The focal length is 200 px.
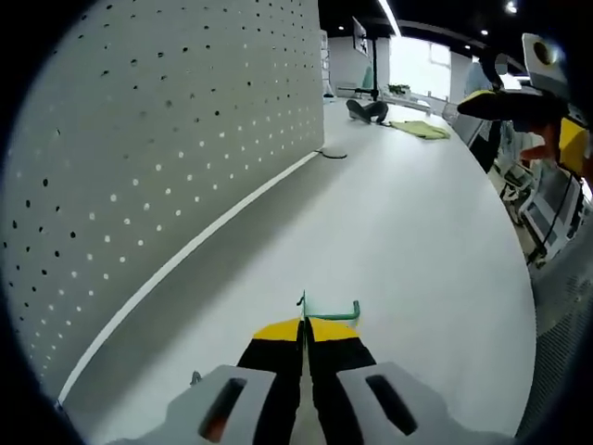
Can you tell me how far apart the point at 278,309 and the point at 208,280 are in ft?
0.24

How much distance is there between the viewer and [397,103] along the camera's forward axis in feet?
7.41

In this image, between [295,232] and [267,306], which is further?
[295,232]

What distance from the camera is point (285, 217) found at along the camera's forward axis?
23.0 cm

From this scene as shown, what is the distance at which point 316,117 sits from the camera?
1.073ft

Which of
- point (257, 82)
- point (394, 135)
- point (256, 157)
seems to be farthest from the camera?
point (394, 135)

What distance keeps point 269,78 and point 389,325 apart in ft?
0.98

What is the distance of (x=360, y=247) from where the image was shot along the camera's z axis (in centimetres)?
18.9

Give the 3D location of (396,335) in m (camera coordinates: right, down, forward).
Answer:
(0.072, 0.082, 0.120)

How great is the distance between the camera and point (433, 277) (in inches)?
6.00

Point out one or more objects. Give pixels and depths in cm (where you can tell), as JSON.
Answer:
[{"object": "white table", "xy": [408, 232], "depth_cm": 20.0}, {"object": "pegboard", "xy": [139, 139]}, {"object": "green hook", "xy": [349, 316], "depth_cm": 13.5}]

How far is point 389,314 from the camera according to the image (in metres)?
0.13

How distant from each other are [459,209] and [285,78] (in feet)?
1.06

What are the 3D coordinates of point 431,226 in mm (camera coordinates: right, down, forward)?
(160, -1, 204)

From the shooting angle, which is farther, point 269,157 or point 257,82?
point 269,157

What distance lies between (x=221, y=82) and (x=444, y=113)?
17.111 feet

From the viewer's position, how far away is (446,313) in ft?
0.40

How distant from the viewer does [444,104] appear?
328.2 centimetres
